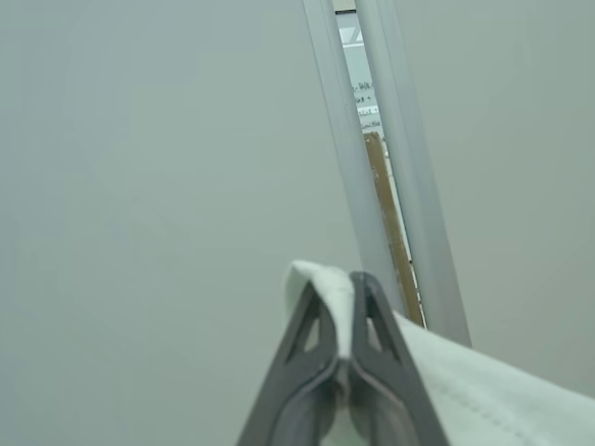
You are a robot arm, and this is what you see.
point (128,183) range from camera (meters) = 0.457
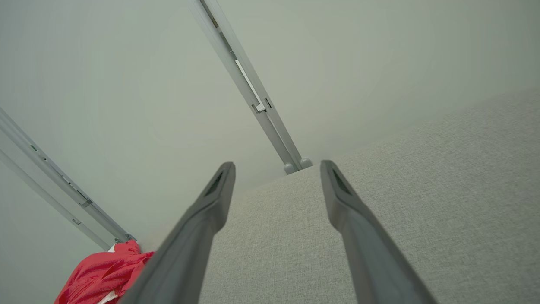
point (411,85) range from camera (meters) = 0.644
